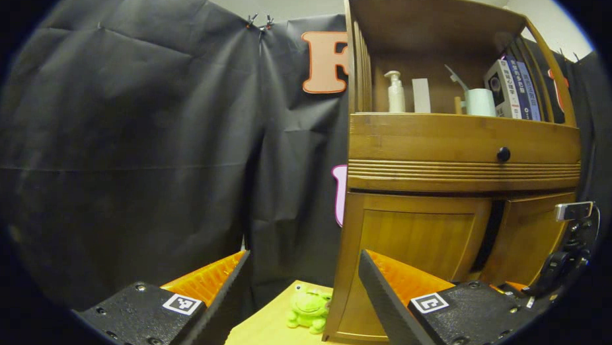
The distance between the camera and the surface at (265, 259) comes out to 72.0 centimetres.
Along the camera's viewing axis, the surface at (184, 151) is 46.9 centimetres out.
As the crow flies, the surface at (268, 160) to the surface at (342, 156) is 25.2 centimetres.
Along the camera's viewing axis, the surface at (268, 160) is 71.8 centimetres out.
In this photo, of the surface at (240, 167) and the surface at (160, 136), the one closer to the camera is the surface at (160, 136).
